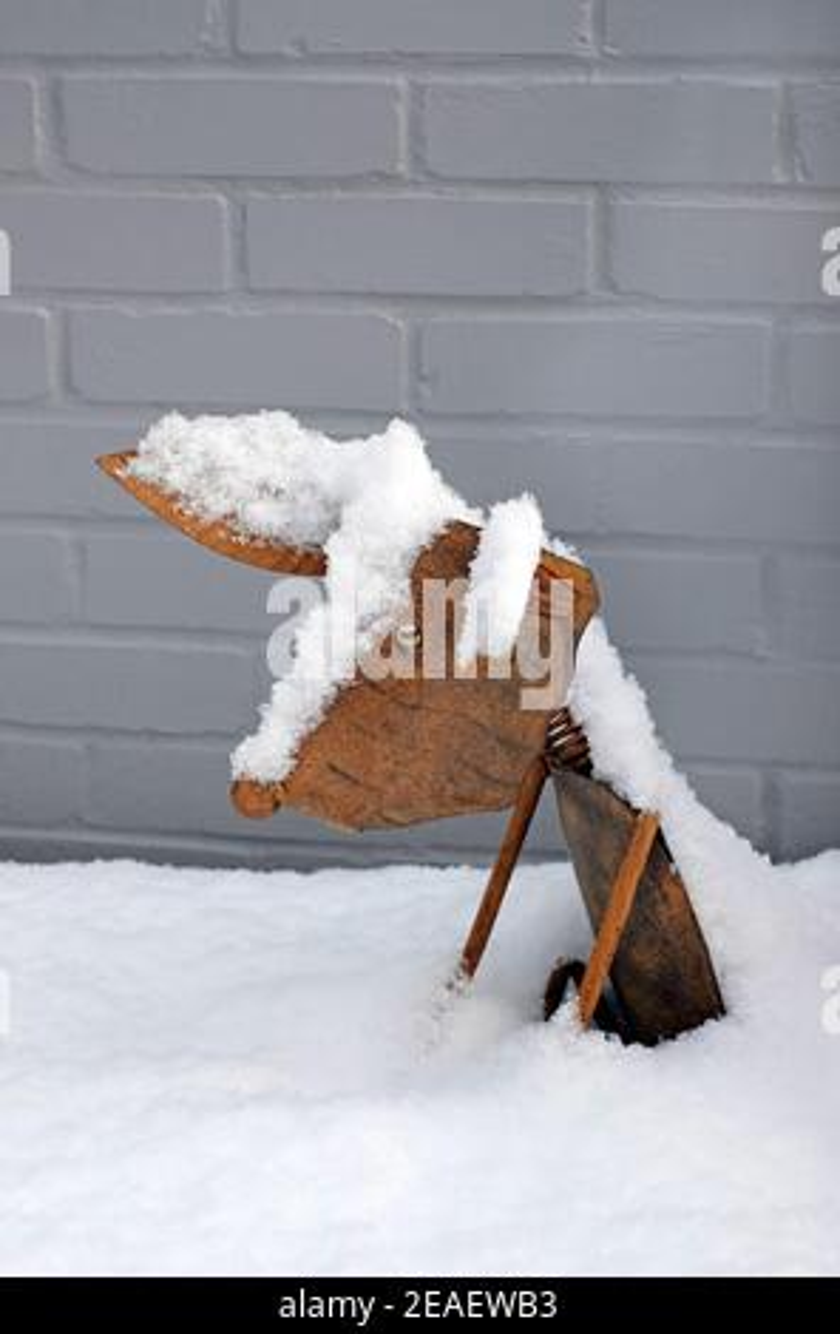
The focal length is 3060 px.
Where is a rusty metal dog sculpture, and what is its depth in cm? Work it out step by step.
Location: (492, 773)
Edge pixels: (112, 455), (719, 1011)
Size in the image = √((719 - 112)² + (1011 - 455)²) = 823 px
True size ≈ 41.8 cm
Distance from the camera = focal length × true size / size in the image = 3060 × 41.8 / 823 = 155.4 cm
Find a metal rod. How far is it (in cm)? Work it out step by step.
Location: (503, 869)
Edge pixels: (463, 977), (540, 756)
Size in the image = √((540 - 463)² + (977 - 756)²) = 234 px
True size ≈ 13.3 cm
Distance from the camera = focal length × true size / size in the image = 3060 × 13.3 / 234 = 173.9 cm
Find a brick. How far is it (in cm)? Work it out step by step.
Location: (603, 131)
Edge pixels: (427, 129), (773, 134)
Size in the image = √((773 - 427)² + (134 - 129)²) = 346 px
True size ≈ 21.5 cm
Distance from the camera = focal length × true size / size in the image = 3060 × 21.5 / 346 = 190.1 cm
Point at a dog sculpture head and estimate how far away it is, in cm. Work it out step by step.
Location: (407, 710)
Edge pixels: (100, 466), (526, 762)
Size in the image = √((526 - 100)² + (762 - 466)²) = 519 px
True size ≈ 26.0 cm
Distance from the camera = focal length × true size / size in the image = 3060 × 26.0 / 519 = 153.3 cm
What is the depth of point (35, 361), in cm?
200.1
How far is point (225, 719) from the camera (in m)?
2.051
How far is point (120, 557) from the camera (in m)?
2.028
